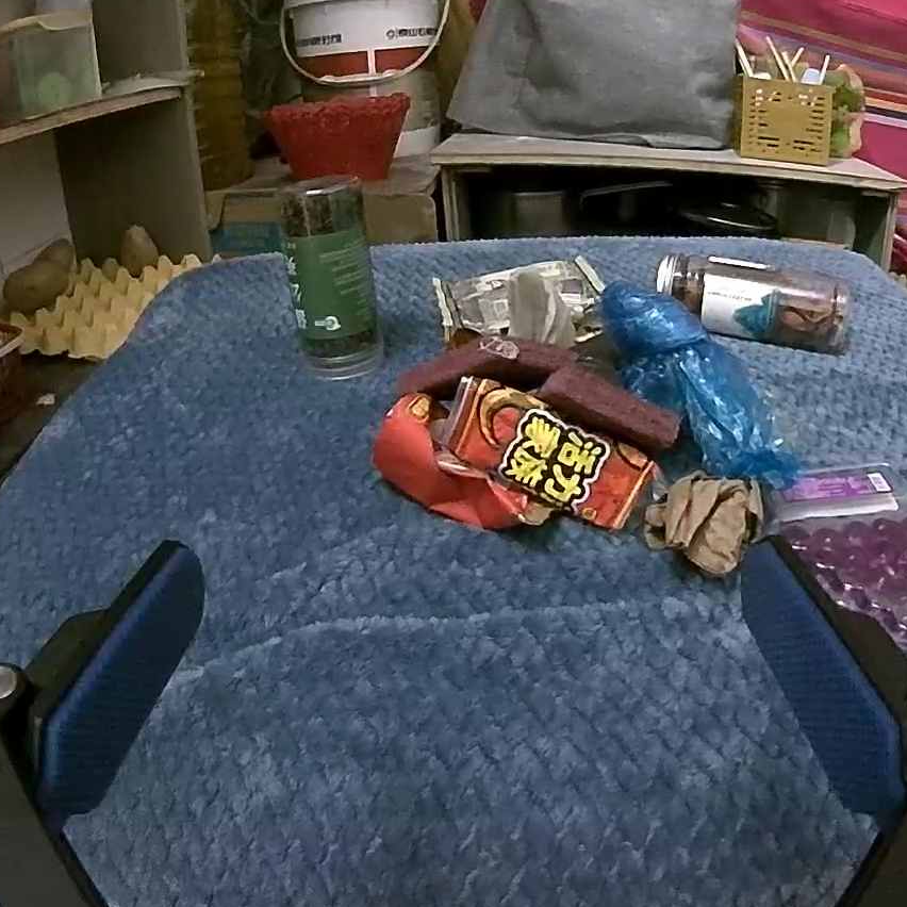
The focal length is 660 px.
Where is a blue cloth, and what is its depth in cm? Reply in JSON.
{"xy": [364, 698], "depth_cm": 21.6}
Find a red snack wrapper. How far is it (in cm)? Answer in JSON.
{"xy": [520, 466], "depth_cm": 30.3}
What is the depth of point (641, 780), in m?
0.18
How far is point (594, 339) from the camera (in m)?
0.38
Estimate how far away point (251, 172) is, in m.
1.09
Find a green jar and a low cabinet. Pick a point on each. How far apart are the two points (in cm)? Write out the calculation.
Green jar: pixel (333, 269), depth ~ 41.1 cm
Low cabinet: pixel (670, 186), depth ~ 107.8 cm
Offset in the image plane ~ 50.0 cm
Depth offset = 107.8 - 41.1 = 66.7 cm
Total distance = sqrt(offset in the image plane**2 + depth offset**2) = sqrt(50.0**2 + 66.7**2) = 83.4 cm
